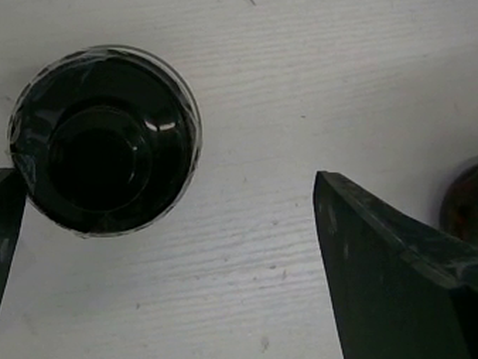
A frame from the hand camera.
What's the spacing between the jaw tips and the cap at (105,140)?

0.020 m

